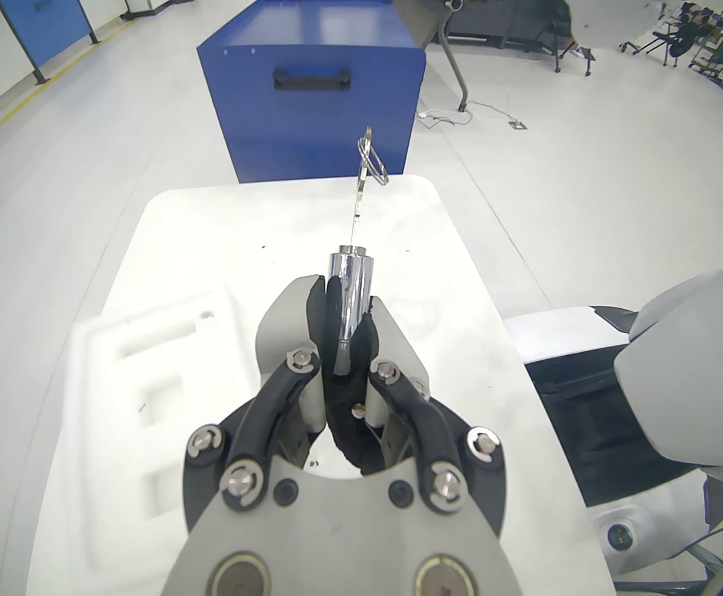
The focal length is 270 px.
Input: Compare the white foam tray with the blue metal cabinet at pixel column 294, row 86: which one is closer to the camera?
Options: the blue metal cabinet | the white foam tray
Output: the white foam tray
